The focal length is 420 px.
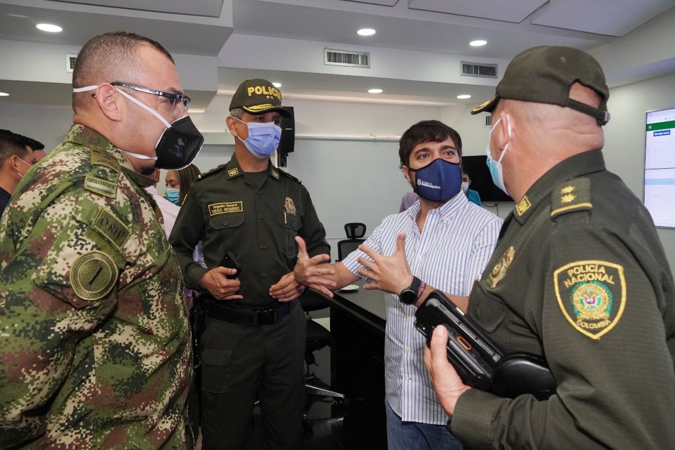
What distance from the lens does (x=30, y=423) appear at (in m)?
0.83

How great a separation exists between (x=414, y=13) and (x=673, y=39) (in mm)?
2469

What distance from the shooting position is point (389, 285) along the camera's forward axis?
1.37m

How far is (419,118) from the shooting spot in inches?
283

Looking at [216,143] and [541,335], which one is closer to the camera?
[541,335]

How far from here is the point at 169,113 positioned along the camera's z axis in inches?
46.6

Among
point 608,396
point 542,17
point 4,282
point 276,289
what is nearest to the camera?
point 608,396

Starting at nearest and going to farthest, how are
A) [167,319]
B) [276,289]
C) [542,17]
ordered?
[167,319] → [276,289] → [542,17]

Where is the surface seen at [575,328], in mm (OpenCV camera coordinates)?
(353, 154, 629)

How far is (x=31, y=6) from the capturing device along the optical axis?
3197mm

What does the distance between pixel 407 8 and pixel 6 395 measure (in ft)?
13.8

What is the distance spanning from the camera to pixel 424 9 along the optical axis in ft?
13.0

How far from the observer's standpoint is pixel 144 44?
1.14 metres

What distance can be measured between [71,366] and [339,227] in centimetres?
591

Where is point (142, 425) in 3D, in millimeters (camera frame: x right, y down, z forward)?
(-453, 467, 988)

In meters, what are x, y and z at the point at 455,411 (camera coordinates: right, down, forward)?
(0.22, 0.35, 0.79)

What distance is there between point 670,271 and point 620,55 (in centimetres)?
505

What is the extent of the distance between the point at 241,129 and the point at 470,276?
1288 millimetres

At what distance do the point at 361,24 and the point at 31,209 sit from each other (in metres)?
4.00

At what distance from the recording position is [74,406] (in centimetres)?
90

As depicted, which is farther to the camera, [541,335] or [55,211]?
[55,211]

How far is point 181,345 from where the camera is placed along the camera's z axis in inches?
43.7
